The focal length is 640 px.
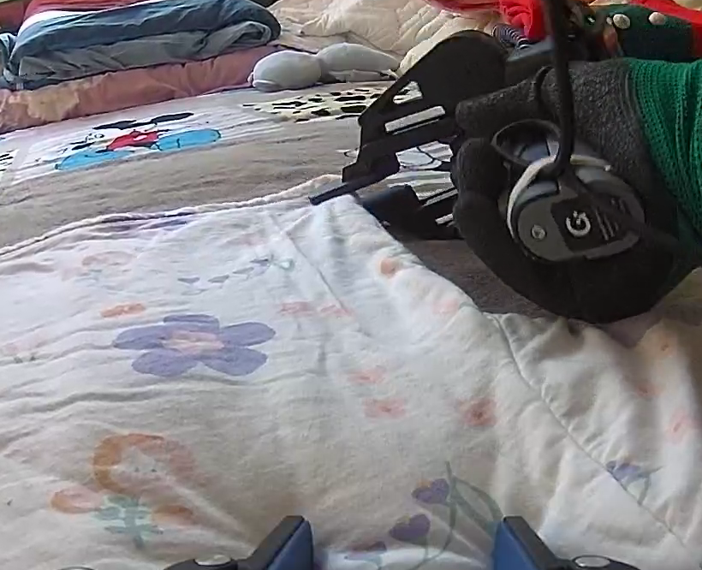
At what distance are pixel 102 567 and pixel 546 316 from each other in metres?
0.169

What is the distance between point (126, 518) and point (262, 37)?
4.157 feet

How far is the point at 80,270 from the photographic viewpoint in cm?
28.7

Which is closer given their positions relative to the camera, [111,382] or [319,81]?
[111,382]

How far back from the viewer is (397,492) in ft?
0.496

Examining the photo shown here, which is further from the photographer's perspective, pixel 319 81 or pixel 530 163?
pixel 319 81

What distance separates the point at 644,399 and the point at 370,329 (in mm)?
98

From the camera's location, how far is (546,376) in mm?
187

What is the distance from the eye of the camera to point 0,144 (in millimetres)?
948

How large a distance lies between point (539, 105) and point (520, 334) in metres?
0.083

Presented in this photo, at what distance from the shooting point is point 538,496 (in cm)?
14.7

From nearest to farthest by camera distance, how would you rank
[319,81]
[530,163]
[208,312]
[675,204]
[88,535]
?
[88,535], [675,204], [530,163], [208,312], [319,81]

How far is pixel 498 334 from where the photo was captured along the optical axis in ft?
0.678

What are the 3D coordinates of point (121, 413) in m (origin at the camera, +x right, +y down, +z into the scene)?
(-0.069, 0.036, 0.178)

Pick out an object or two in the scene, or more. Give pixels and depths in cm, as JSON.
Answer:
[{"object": "Mickey Mouse blanket", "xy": [199, 178], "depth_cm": 48.7}, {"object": "folded blue quilt", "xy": [139, 37], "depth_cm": 118.5}]

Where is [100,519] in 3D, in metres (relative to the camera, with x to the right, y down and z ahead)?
(-0.063, 0.055, 0.140)

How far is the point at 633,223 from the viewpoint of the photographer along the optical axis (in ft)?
0.607

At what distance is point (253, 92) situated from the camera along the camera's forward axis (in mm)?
1108
